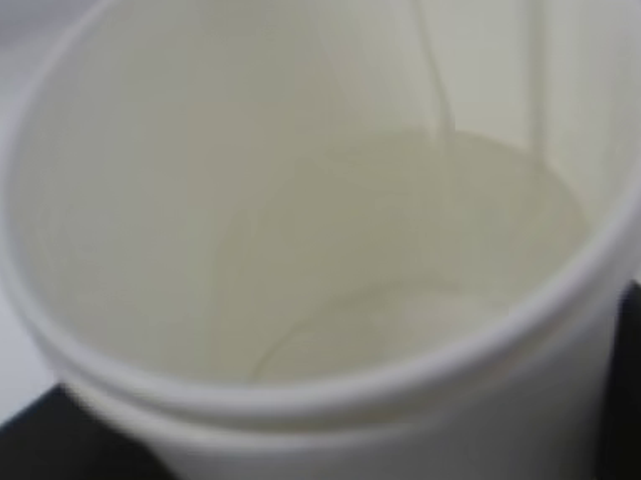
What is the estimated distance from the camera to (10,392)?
26.1cm

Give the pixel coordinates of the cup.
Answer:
(283, 449)

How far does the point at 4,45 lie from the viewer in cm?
41.0

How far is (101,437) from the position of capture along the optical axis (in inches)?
3.39

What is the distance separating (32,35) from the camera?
407 mm

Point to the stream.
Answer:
[422,35]

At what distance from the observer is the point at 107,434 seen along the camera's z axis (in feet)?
0.285
